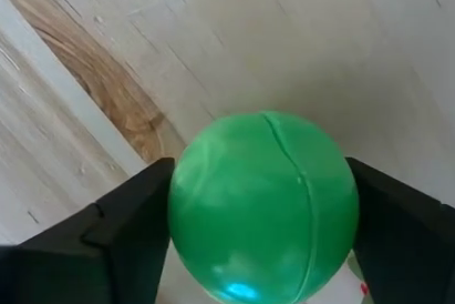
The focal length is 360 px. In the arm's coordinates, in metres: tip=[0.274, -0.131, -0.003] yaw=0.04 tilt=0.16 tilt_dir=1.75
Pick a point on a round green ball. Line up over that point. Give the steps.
Round green ball: at (264, 195)
Spot straight below the gripper: (263, 176)
Error right in the image ≈ -0.003 m
Error up in the image ≈ 0.008 m, ignoring height (the point only appears below the landing spot because of the viewpoint)
Image right, in the arm's axes = (cos(yaw), sin(yaw)) = (cos(0.04), sin(0.04)) = (0.999, 0.040)
Image up, in the arm's axes = (-sin(yaw), cos(yaw)) = (-0.040, 0.999)
Move = error right × image right + error up × image up = -0.003 × (0.999, 0.040) + 0.008 × (-0.040, 0.999) = (-0.003, 0.008) m
Target = tip + move = (0.274, -0.131) + (-0.003, 0.008) = (0.271, -0.123) m
Length of the move = √((-0.003)² + 0.008²) = 0.009 m
Lined up already (within 0.02 m)? 0.009 < 0.02, so yes
